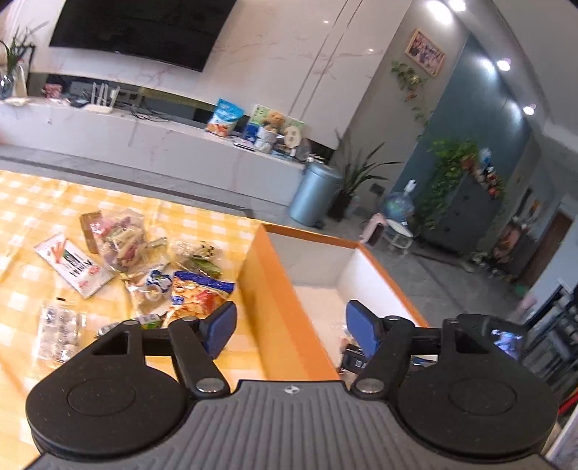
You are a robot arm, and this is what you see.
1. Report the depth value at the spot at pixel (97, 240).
11.8 in
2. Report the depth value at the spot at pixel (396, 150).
89.1 in
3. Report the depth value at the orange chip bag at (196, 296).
12.3 in
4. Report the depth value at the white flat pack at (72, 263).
11.5 in
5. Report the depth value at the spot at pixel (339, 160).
85.0 in
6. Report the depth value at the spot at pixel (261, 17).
54.0 in
